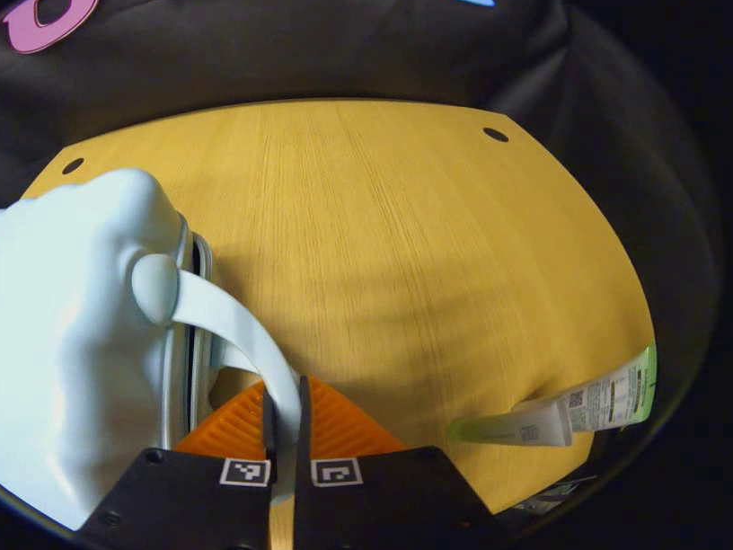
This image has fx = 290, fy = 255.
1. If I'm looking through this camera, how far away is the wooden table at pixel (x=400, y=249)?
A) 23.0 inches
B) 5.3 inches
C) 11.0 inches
C
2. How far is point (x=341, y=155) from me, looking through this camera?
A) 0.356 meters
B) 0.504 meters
A
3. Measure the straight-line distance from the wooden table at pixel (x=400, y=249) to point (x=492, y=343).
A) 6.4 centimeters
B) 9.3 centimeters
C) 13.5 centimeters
C
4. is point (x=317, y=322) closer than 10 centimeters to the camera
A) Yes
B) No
B
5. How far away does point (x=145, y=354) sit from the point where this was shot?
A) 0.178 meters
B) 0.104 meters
B
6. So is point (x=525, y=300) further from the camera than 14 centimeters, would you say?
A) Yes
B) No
A
